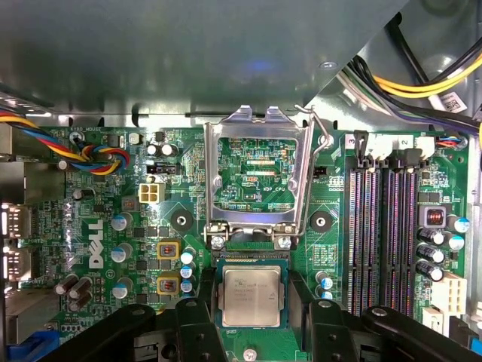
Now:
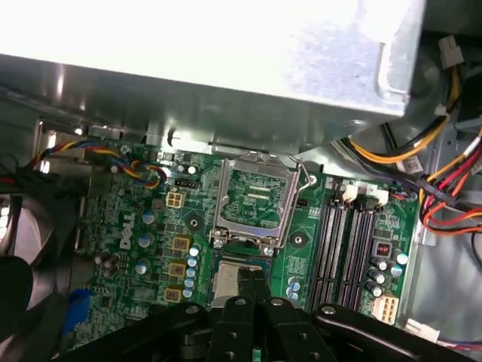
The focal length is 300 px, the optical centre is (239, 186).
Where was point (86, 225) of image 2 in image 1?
[39, 245]
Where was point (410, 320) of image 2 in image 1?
[479, 304]
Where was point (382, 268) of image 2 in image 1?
[438, 241]
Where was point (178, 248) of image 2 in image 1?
[165, 257]
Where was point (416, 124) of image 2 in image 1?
[446, 53]
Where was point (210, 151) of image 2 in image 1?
[189, 125]
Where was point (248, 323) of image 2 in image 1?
on the gripper
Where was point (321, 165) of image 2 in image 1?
[335, 122]
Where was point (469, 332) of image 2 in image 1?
out of view
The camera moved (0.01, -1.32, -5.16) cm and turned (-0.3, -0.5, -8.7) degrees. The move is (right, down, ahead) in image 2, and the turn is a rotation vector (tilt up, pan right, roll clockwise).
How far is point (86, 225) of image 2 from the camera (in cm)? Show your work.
Match in image 1: (39, 245)
Lens distortion: small
With the camera's turn undone = (39, 245) rotated by (0.3, 0.5, 8.7) degrees = (36, 213)
Parallax in x = 36 - 86 = -50 px
Pixels from centre = 36 - 239 = -203 px
Depth = (focal length * move right - pixels from centre * move ahead) / parallax = (300 * 0.01 - (-203) * (-5.16)) / (-50) = (3 - 1047.48) / (-50) = -1044.48 / (-50) = 20.9 cm
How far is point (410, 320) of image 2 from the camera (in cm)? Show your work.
Match in image 1: (479, 304)
Lens distortion: small
With the camera's turn undone = (479, 304) rotated by (0.3, 0.5, 8.7) degrees = (462, 338)
Parallax in x = 462 - 410 = 52 px
Pixels from centre = 462 - 239 = 223 px
Depth = (focal length * move right - pixels from centre * move ahead) / parallax = (300 * 0.01 - 223 * (-5.16)) / 52 = (3 - (-1150.68)) / 52 = 1153.68 / 52 = 22.2 cm
